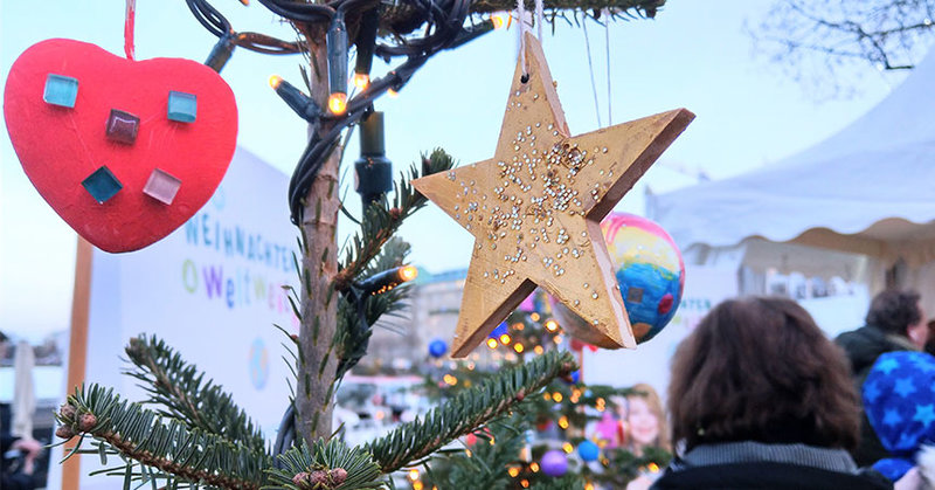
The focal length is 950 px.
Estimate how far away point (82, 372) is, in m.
0.423
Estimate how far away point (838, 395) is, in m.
0.409
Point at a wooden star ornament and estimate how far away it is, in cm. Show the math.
Position in the image: (546, 209)
Edges: (466, 354), (541, 48)
Size in pixels = √((541 − 466)² + (354 − 48)²) = 315 px
Physical size ≈ 11.4 cm
Distance = focal length × physical size / size in pixels = 950 × 11.4 / 315 = 34.4 cm
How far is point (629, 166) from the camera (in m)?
0.324
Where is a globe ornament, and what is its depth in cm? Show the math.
Position in the image: (637, 276)
Edges: (593, 342), (658, 225)
Size in pixels = √((658 − 593)² + (342 − 225)²) = 134 px
Physical size ≈ 6.1 cm
Distance = focal length × physical size / size in pixels = 950 × 6.1 / 134 = 43.2 cm
